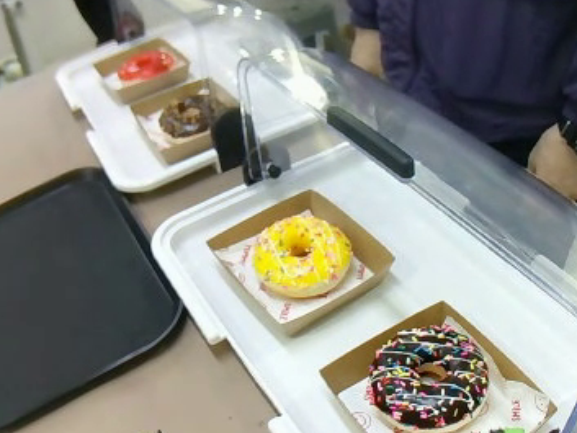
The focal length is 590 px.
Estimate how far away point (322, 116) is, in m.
0.429
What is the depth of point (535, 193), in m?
0.393
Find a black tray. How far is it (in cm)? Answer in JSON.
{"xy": [51, 291], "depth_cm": 57.2}
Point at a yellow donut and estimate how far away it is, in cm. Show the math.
Pixel: (303, 254)
Edges: (254, 256), (350, 256)
Size in the image = 350 - 254 = 96 px
True size: about 9.1 cm
Distance = focal length * true size / size in the image = 590 * 9.1 / 96 = 55.9 cm
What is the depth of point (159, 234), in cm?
59.6
